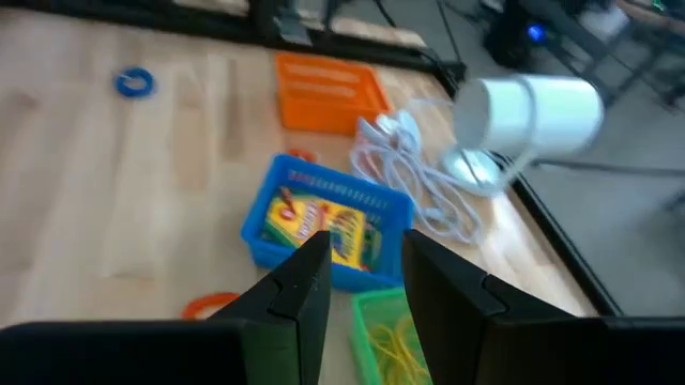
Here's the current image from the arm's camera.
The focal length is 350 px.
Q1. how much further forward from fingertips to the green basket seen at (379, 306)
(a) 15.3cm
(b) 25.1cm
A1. (a) 15.3cm

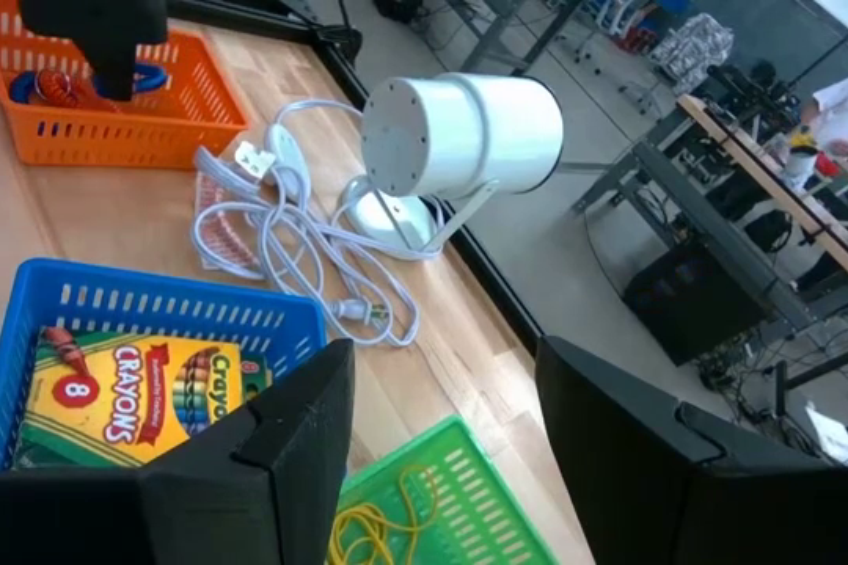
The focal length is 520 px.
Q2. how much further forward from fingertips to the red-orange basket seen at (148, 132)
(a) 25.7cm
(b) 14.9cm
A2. (a) 25.7cm

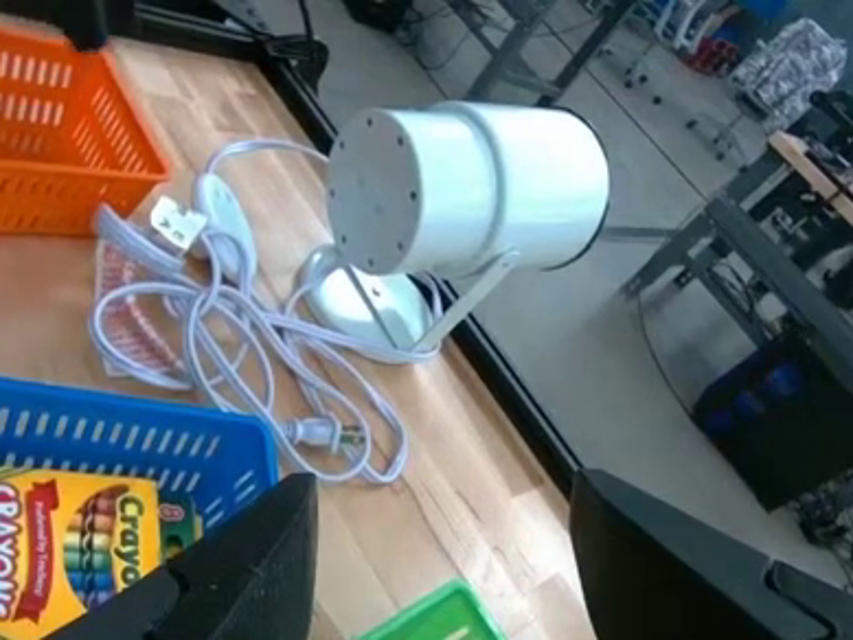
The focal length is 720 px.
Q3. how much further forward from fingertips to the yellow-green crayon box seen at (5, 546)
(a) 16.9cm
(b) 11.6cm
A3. (b) 11.6cm

